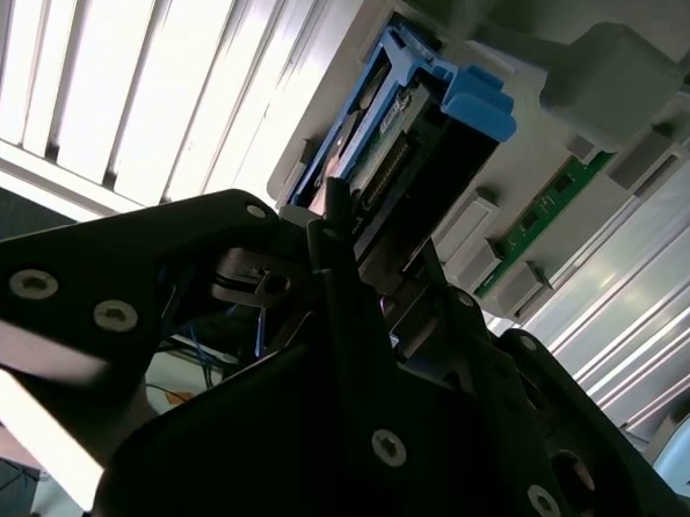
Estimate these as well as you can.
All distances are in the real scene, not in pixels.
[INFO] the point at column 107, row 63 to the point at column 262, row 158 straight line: 10.7 cm
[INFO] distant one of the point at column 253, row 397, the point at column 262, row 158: the point at column 262, row 158
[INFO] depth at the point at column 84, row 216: 32.4 cm
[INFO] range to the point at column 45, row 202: 31.8 cm
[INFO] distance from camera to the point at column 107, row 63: 27.1 cm
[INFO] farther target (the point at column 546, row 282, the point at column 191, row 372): the point at column 191, row 372
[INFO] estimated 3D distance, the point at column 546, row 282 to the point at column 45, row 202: 35.3 cm
